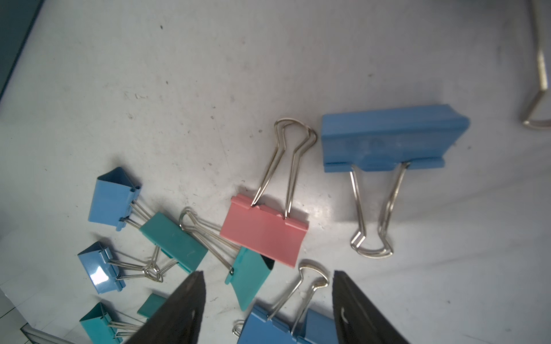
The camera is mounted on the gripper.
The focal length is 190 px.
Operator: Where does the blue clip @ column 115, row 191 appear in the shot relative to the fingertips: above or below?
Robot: above
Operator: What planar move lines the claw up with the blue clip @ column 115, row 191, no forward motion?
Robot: left: 11.8 cm; up: 0.9 cm
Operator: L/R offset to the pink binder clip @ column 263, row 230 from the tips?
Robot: left: 0.4 cm
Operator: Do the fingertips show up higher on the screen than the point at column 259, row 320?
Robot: yes
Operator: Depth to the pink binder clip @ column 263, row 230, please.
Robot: 12.0 cm
